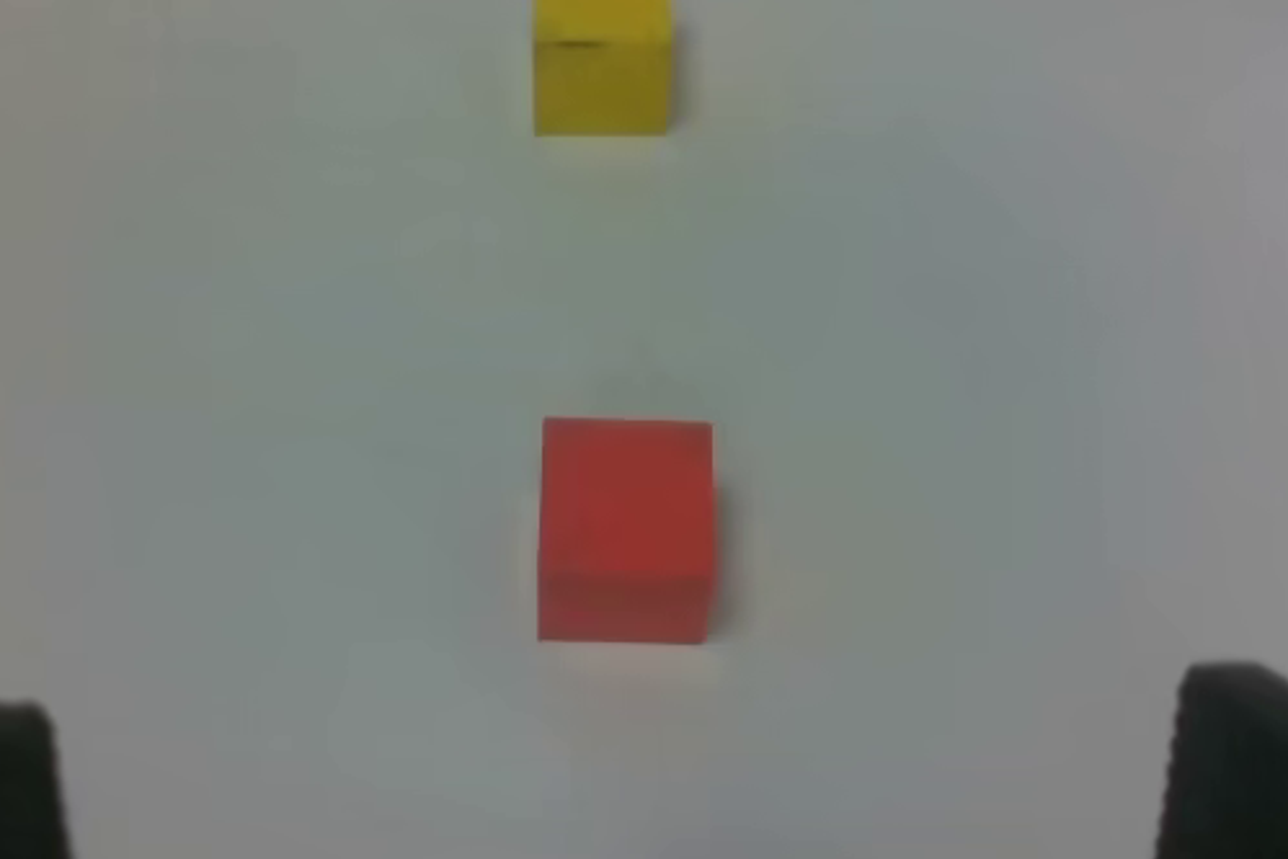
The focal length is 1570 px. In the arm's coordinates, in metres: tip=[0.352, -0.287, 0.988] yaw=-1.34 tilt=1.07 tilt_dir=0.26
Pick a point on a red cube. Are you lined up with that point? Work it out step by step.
Red cube: at (625, 532)
Spot straight below the gripper: below the image
Error right in the image ≈ 0.014 m
Error up in the image ≈ 0.139 m
Image right, in the arm's axes = (cos(yaw), sin(yaw)) = (cos(-1.34), sin(-1.34)) = (0.229, -0.973)
Image up, in the arm's axes = (-sin(yaw), cos(yaw)) = (0.973, 0.229)
Move = error right * image right + error up * image up = 0.014 * (0.229, -0.973) + 0.139 * (0.973, 0.229) = (0.138, 0.018) m
Goal = tip + move = (0.352, -0.287) + (0.138, 0.018) = (0.490, -0.269) m
Length of the move = sqrt(0.138^2 + 0.018^2) = 0.139 m
Lined up (within 0.02 m)? 0.139 >= 0.02, so no
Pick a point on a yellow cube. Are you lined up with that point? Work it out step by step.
Yellow cube: at (600, 39)
Spot straight below the gripper: below the image
Error right in the image ≈ 0.014 m
Error up in the image ≈ 0.299 m
Image right, in the arm's axes = (cos(yaw), sin(yaw)) = (cos(-1.34), sin(-1.34)) = (0.229, -0.973)
Image up, in the arm's axes = (-sin(yaw), cos(yaw)) = (0.973, 0.229)
Move = error right * image right + error up * image up = 0.014 * (0.229, -0.973) + 0.299 * (0.973, 0.229) = (0.294, 0.055) m
Goal = tip + move = (0.352, -0.287) + (0.294, 0.055) = (0.646, -0.232) m
Length of the move = sqrt(0.294^2 + 0.055^2) = 0.299 m
Lined up (within 0.02 m)? 0.299 >= 0.02, so no
